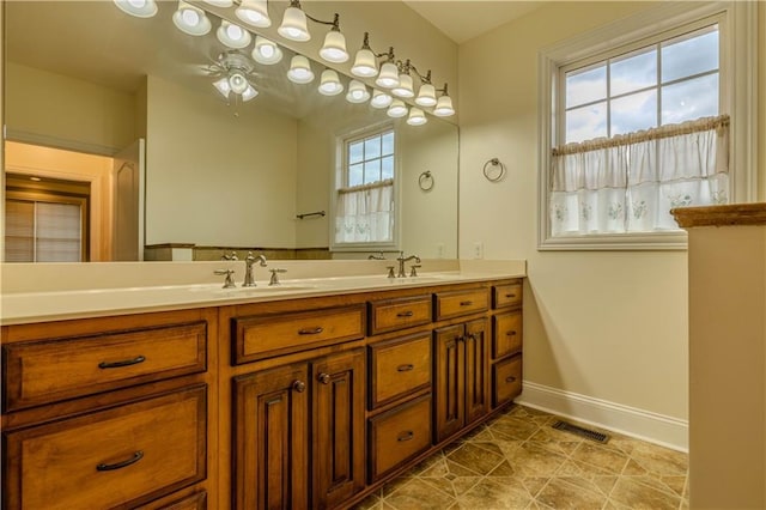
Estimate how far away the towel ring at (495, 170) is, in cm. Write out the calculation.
Opposite edges: (494, 157), (494, 182)
Physical size ≈ 18.1 cm
Size in pixels = 182 - 157 = 25 px
Focal length ≈ 380 px
Distance from the camera = focal length · physical size / size in pixels = 380 · 18.1 / 25 = 275.1 cm
